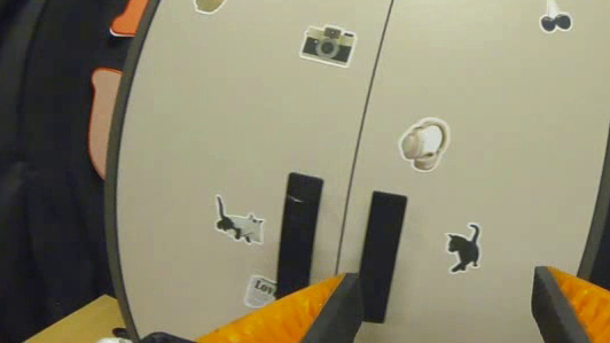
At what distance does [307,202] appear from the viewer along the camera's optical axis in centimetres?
33.2

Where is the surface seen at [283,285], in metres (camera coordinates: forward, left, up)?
(0.350, 0.029, -0.125)

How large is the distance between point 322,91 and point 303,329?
0.263 metres

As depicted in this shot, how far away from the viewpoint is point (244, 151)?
35.2 centimetres

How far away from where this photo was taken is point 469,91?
0.304 meters

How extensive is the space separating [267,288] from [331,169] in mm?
157

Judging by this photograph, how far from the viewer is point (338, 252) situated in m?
0.341

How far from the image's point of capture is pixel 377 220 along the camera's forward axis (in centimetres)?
32.1

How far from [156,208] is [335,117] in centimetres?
22.4

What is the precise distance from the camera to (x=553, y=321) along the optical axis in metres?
0.097

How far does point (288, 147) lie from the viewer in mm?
344

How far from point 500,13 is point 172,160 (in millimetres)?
376

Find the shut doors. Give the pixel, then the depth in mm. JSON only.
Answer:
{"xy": [378, 150], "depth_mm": 323}

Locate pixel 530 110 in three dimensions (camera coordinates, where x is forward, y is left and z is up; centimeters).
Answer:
(29.6, -21.3, 6.3)

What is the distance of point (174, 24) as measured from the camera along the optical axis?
1.173 feet

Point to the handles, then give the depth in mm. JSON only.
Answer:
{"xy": [382, 255], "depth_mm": 320}
